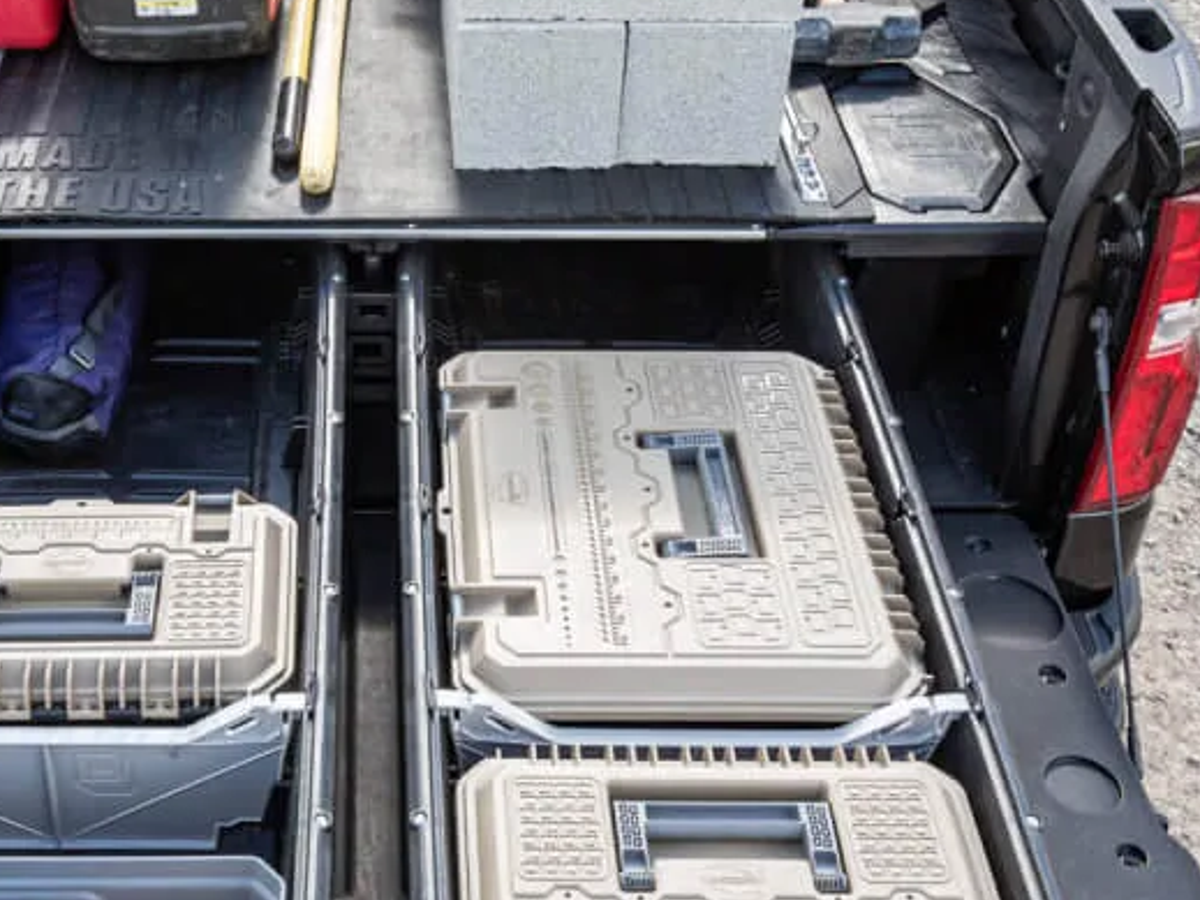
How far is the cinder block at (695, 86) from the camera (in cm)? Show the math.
Endpoints: (621, 92), (787, 92)
Real span: about 26.7 cm
Span in pixels = 787 - 621 = 166 px
Focal length: about 1810 px
Distance = focal length * real span / span in pixels = 1810 * 26.7 / 166 = 291.1 cm
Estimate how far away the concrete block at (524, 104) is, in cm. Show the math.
Endpoints: (446, 93), (622, 93)
Real span: about 28.4 cm
Span in pixels = 622 - 446 = 176 px
Distance = focal length * real span / span in pixels = 1810 * 28.4 / 176 = 292.1 cm
